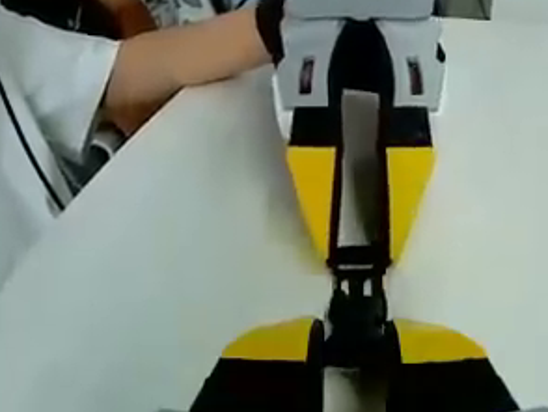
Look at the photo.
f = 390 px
What's the distance to the spot at (509, 334) from the camera position, in cm?
Answer: Around 12.7 cm
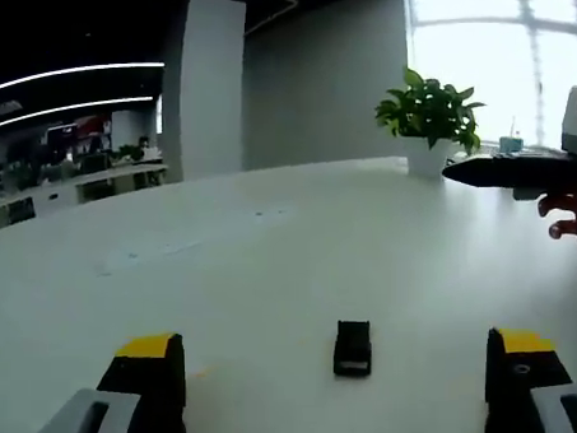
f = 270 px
What's the distance to the spot at (305, 52) from the camera position, in cm?
Answer: Around 255.7 cm
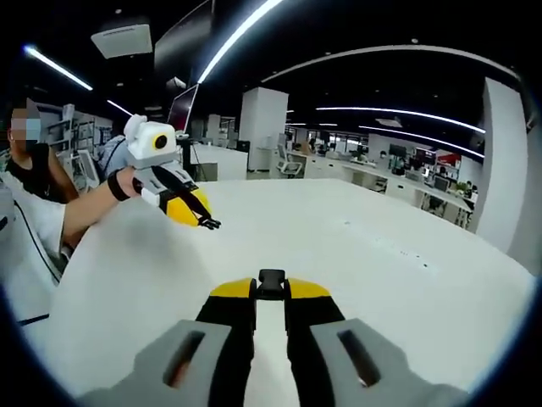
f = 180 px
What's the distance to the spot at (386, 242) from the camera position, in cm?
Answer: Around 33.8 cm
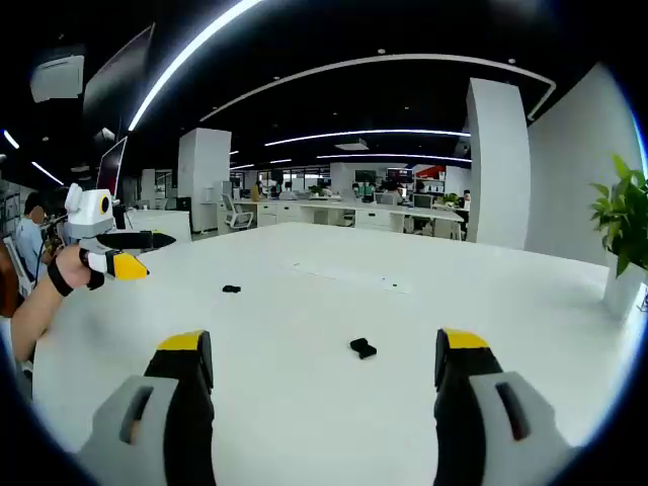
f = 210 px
What's the distance to the spot at (429, 325) from the camera position, in cm?
Answer: Around 26.6 cm
